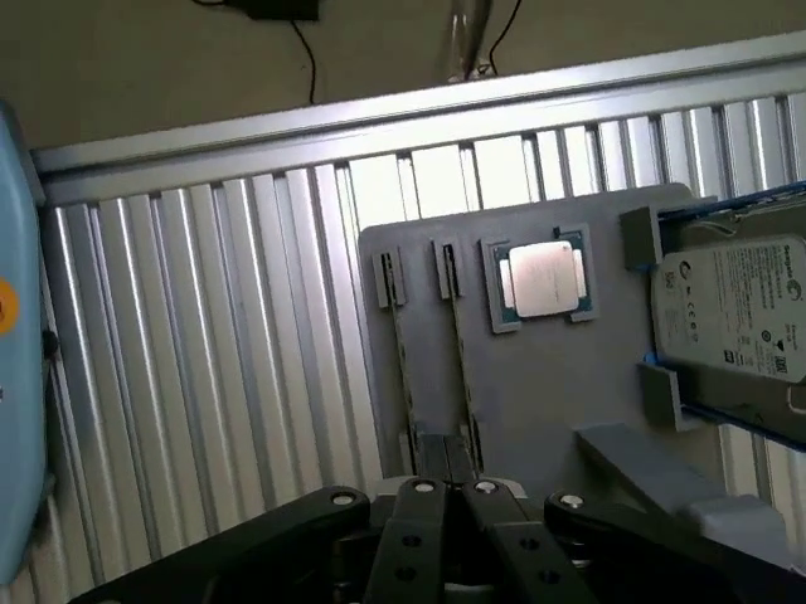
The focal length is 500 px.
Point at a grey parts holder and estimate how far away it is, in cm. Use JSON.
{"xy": [516, 386], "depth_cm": 30.9}
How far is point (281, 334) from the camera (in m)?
0.321
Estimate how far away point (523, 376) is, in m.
0.309
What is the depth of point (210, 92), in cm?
118.1
